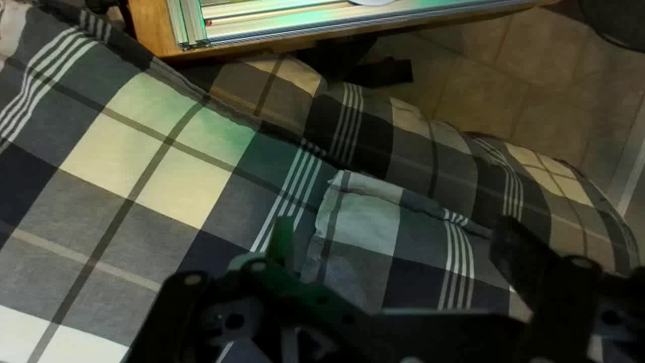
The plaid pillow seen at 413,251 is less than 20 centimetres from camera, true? No
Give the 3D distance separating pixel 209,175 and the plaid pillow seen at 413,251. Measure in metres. approx 0.244 metres
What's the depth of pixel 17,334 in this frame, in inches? Roughly 14.3 inches.
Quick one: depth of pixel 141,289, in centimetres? I'd say 40.6 centimetres.
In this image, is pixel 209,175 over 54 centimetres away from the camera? No
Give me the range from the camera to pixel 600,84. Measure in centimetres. It's roughly 125.6 centimetres from the lens.
